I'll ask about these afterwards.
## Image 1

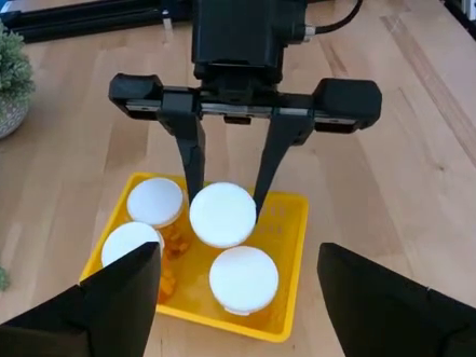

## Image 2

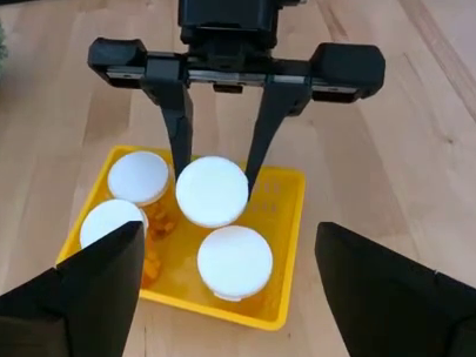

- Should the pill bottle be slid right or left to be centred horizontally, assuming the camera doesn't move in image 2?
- right
